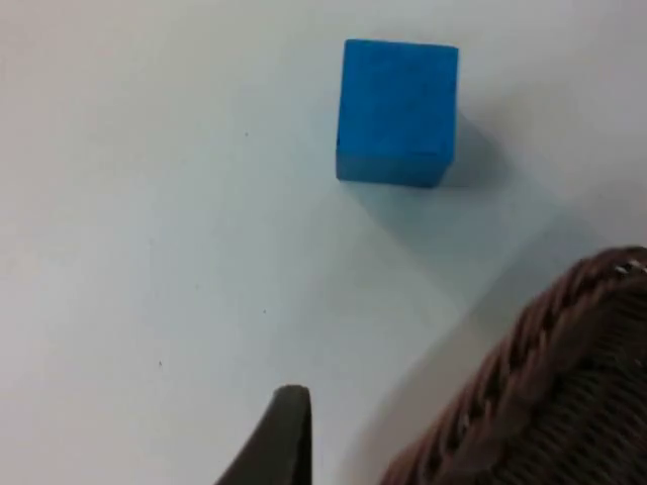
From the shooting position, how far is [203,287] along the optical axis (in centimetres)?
30.1

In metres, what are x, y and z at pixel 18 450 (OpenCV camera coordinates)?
(-0.143, 0.090, 0.294)

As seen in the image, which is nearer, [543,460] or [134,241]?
[543,460]

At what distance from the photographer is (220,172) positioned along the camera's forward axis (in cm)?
30.9

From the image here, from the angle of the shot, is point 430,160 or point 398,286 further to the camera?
point 398,286

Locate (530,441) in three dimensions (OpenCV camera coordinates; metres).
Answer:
(0.091, 0.079, 0.271)

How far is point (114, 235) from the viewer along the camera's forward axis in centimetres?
30.6

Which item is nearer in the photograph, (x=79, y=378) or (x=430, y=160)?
(x=430, y=160)

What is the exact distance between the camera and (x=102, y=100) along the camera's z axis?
1.037 feet

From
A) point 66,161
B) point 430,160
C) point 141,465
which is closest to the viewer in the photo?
point 430,160

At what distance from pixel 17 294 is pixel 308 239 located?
0.145 m

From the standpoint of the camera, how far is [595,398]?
10.75 inches

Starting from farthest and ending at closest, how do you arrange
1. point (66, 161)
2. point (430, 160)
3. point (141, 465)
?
point (66, 161), point (141, 465), point (430, 160)

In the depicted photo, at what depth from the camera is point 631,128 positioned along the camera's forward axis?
0.998ft

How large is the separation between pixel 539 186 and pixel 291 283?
0.425 ft

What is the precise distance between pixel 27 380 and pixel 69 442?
0.036 m

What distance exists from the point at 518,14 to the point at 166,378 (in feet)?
0.824

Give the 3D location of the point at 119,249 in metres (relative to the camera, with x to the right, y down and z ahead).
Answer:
(-0.100, -0.005, 0.305)

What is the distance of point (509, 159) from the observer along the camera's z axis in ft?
0.999

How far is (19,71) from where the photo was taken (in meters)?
0.320

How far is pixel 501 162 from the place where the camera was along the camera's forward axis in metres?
0.304

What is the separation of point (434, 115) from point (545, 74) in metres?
0.088

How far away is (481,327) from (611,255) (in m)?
0.076
